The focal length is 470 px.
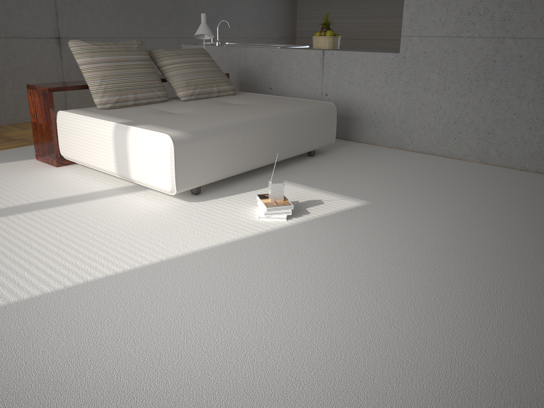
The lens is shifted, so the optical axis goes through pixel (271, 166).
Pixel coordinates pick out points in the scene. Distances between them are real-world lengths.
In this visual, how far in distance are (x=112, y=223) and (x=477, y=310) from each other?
7.14 feet

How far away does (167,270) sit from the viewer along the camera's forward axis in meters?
2.45

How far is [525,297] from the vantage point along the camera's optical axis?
7.37ft

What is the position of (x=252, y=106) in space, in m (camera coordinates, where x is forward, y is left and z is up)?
(4.50, 0.19, 0.57)

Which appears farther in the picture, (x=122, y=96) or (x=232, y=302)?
(x=122, y=96)

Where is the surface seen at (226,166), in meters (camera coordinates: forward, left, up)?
(3.65, 0.36, 0.00)

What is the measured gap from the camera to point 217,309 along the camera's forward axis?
212 centimetres

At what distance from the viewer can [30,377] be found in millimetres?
1689

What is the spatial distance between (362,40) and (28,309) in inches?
340

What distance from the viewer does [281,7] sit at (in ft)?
32.7

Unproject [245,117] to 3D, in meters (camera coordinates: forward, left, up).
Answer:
(3.93, 0.22, 0.41)

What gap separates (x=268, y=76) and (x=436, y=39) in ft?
7.25

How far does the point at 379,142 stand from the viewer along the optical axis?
17.3 ft

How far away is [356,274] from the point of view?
244 centimetres

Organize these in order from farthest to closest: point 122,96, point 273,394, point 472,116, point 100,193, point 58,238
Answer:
point 472,116, point 122,96, point 100,193, point 58,238, point 273,394

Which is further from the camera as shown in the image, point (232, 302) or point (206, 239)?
point (206, 239)

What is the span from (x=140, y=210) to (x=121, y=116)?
3.28 ft

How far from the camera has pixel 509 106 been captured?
4.34 meters

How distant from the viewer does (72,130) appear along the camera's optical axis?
157 inches

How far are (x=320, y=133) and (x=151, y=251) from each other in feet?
7.93

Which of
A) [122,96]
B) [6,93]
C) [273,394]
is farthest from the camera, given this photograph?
[6,93]

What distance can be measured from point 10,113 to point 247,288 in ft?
17.1

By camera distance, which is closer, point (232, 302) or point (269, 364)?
point (269, 364)
